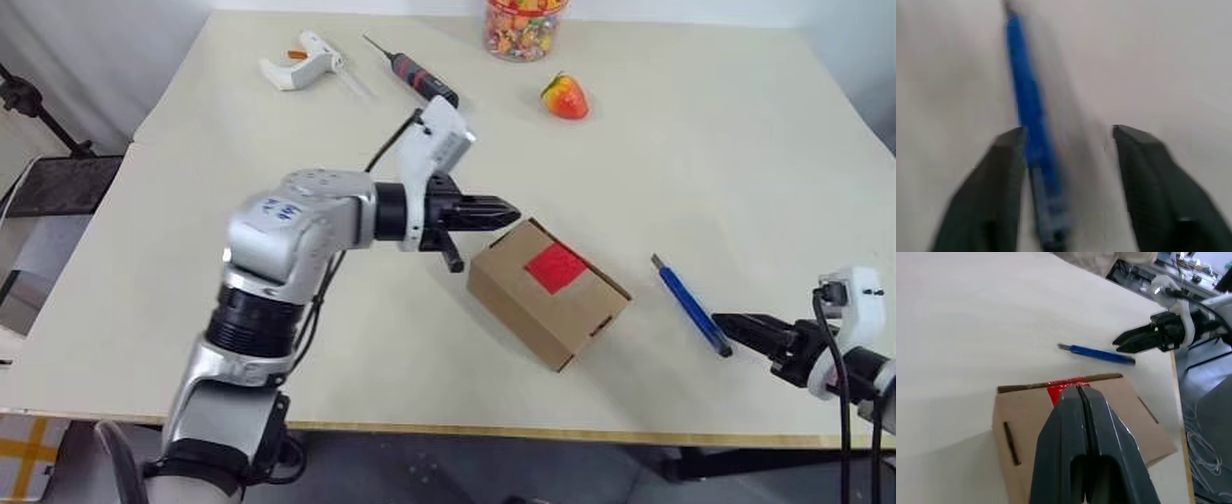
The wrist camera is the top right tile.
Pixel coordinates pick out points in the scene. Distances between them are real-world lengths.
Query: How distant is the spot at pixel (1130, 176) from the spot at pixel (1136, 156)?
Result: 10 millimeters
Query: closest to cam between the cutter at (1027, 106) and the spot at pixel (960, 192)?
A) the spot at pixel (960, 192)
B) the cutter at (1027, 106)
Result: A
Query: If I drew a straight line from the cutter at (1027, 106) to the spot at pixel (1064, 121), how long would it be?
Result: 20 millimeters
